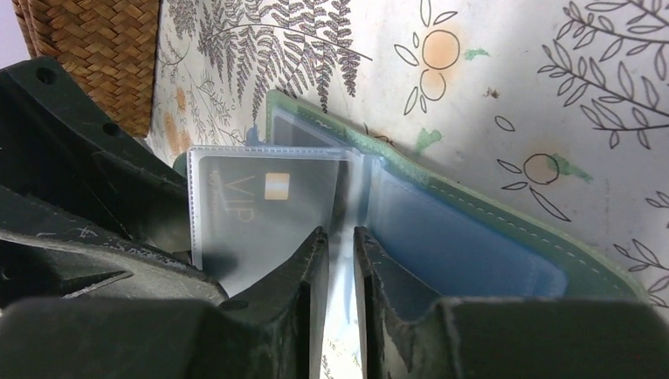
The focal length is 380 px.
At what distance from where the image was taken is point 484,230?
4.27 inches

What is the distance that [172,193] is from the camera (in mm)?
163

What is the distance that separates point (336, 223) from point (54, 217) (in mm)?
102

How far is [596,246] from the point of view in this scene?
85 mm

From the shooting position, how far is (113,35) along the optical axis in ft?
0.927

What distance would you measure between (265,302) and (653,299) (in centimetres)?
8.3

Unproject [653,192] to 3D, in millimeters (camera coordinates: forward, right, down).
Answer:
(75, 65, 1)

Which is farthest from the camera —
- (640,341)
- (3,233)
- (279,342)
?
(3,233)

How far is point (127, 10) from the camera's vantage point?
272 millimetres

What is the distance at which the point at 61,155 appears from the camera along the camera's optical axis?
6.66 inches

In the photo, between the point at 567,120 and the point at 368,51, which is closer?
the point at 567,120

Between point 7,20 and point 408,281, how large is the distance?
64.7 cm

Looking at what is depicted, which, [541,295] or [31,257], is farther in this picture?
[31,257]

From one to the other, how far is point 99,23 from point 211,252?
225 millimetres

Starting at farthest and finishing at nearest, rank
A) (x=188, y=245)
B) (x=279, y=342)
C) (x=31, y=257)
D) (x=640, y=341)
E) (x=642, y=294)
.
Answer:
(x=188, y=245) → (x=31, y=257) → (x=642, y=294) → (x=279, y=342) → (x=640, y=341)

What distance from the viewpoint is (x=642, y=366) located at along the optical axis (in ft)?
0.096

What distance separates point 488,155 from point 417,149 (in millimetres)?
25

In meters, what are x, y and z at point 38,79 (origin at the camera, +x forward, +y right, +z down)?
(0.163, -0.126, -0.047)

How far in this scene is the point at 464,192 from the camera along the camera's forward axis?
0.110 metres

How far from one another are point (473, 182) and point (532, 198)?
0.017 metres

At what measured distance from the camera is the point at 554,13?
8.1cm

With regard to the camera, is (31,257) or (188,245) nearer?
(31,257)

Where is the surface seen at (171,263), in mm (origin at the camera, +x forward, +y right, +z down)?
(138, -59, 27)
